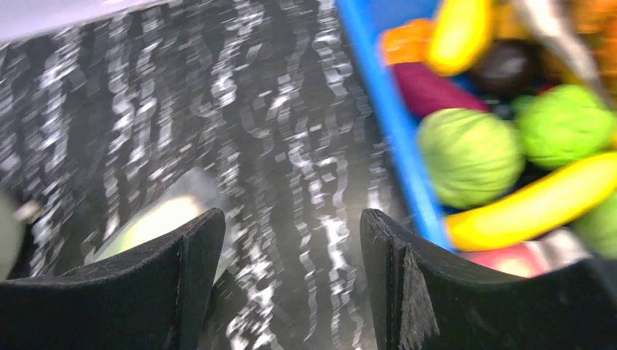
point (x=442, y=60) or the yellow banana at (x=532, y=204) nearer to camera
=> the yellow banana at (x=532, y=204)
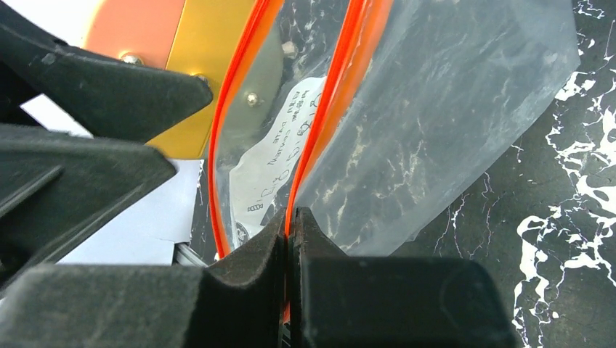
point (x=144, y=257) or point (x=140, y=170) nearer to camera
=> point (x=140, y=170)
